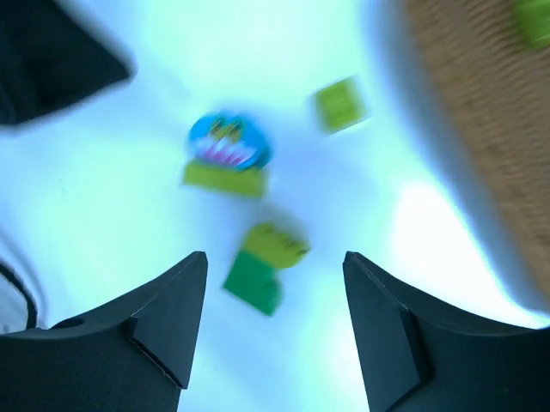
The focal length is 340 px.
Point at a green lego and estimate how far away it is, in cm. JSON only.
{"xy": [340, 109], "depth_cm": 25.2}
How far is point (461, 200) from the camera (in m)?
0.25
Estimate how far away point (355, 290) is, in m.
0.13
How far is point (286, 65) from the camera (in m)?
0.28
